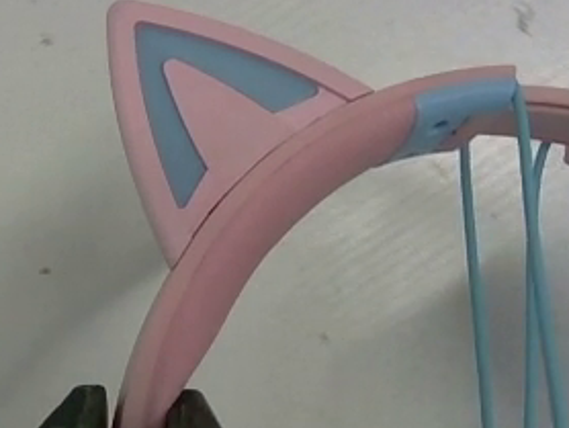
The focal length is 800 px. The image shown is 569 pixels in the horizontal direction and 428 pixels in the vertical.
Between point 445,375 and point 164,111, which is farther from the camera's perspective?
point 445,375

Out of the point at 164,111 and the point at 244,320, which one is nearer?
the point at 164,111

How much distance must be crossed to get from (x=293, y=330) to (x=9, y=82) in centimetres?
13.3

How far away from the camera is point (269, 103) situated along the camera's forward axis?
15.8 centimetres

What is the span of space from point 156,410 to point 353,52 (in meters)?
0.188

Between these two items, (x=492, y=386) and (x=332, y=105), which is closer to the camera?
(x=332, y=105)

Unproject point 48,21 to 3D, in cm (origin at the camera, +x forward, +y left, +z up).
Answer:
(28.1, 8.3, 6.7)

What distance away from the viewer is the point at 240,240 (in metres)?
0.141

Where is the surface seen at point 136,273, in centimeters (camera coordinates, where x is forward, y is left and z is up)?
(27.9, 5.2, -2.1)

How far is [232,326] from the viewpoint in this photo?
0.280 metres

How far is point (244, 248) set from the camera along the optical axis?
14.2 cm

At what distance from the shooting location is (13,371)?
0.273m

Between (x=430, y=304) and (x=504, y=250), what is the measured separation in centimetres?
3.1

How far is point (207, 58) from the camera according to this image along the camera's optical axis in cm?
15.7

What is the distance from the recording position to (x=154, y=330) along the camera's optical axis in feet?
0.429

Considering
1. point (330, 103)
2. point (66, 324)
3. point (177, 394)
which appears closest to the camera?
point (177, 394)

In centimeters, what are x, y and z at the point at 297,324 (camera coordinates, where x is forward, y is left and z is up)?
(28.2, -0.4, -3.9)

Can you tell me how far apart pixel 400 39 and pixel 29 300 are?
0.156 metres

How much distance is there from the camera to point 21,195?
27.7 centimetres

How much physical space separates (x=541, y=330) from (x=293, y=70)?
0.167m

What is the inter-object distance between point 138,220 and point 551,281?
14.4cm

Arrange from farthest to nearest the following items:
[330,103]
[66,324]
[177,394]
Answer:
[66,324], [330,103], [177,394]

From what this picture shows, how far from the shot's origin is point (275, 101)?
0.519ft
